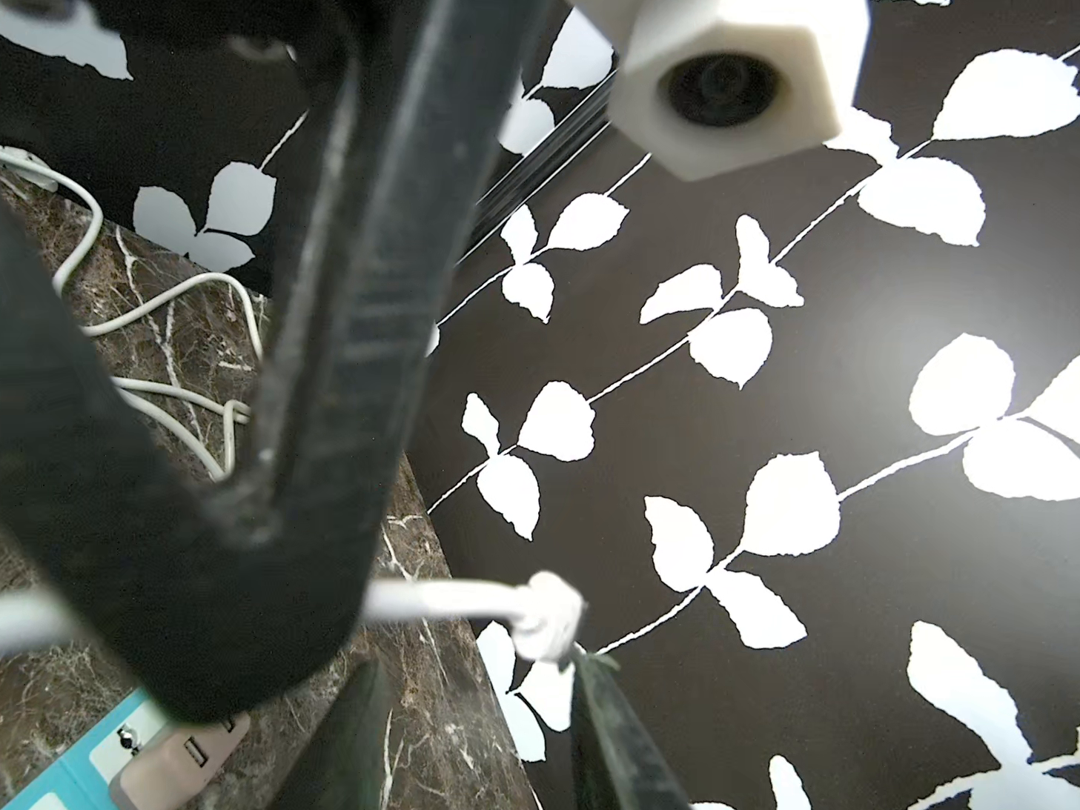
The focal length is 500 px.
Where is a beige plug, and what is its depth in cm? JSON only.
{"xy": [167, 774], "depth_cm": 21.0}
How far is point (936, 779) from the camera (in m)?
0.394
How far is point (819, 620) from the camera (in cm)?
45.1
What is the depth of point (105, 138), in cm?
46.9
